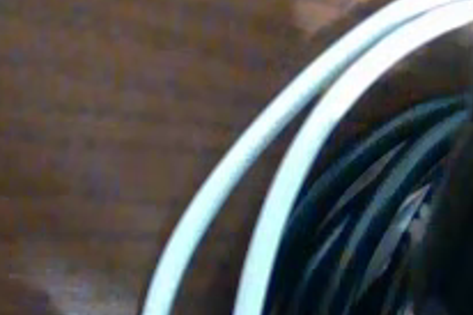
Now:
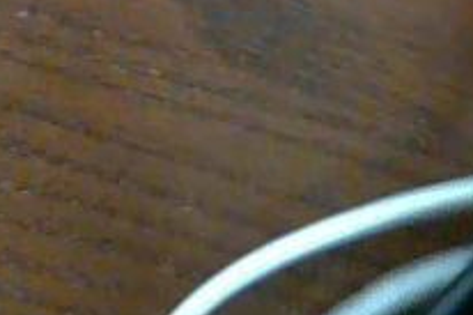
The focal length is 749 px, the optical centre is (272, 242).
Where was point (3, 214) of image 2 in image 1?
out of view
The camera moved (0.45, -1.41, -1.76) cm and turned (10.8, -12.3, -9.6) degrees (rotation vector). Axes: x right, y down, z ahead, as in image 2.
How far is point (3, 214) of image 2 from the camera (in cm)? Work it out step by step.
Same point in image 1: out of view, so can't triangulate
Estimated depth: about 8.2 cm
